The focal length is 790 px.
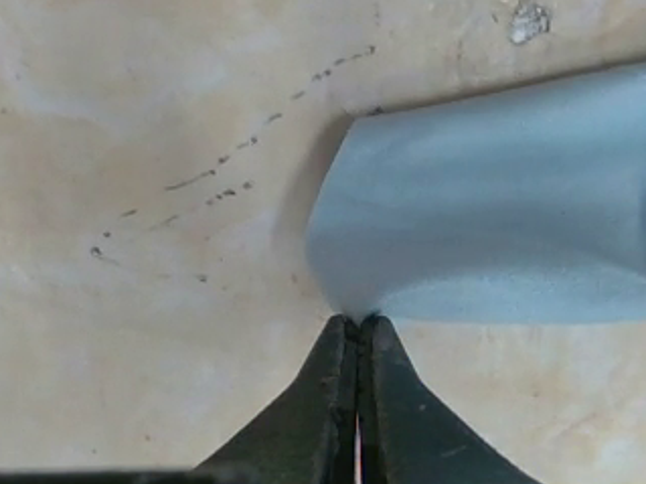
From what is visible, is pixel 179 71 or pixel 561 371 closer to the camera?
pixel 179 71

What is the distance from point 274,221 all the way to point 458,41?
0.05 metres

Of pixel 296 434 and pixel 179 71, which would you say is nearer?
pixel 296 434

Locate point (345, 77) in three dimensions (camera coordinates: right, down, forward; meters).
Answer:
(0.004, -0.032, 0.155)

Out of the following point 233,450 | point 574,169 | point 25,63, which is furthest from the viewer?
point 574,169

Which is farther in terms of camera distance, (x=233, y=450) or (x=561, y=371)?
(x=561, y=371)

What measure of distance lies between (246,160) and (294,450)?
8.1 cm

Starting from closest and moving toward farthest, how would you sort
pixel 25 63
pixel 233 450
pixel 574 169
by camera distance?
pixel 233 450, pixel 25 63, pixel 574 169

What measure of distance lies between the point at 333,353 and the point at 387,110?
0.06 meters

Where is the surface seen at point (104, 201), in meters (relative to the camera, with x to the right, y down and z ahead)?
(-0.042, -0.008, 0.154)

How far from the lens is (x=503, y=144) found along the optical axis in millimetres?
161

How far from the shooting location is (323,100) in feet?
0.51

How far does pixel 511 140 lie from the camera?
0.16 metres

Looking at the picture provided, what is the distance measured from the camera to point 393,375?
0.11 m

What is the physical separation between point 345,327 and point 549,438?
7.6 cm

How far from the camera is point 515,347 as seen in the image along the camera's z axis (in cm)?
18.0

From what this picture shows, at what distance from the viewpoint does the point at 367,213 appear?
0.529 ft

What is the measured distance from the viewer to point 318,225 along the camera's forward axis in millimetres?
161

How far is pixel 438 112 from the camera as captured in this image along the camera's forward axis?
15.8 cm

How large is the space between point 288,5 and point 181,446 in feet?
0.31

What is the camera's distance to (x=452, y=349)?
0.581 feet

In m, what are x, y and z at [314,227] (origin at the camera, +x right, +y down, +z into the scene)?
(-0.002, -0.003, 0.161)

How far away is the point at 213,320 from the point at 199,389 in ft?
0.05
